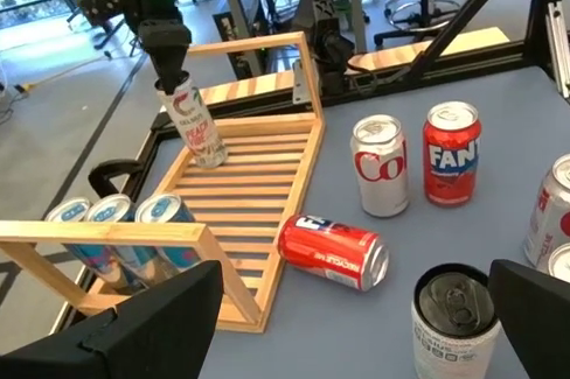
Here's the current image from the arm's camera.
To bring the red can at (453, 125) to the horizontal middle of the image, push it to the left.
On the horizontal axis of the image, the silver can at (379, 139) is positioned relative to the gripper on the right.
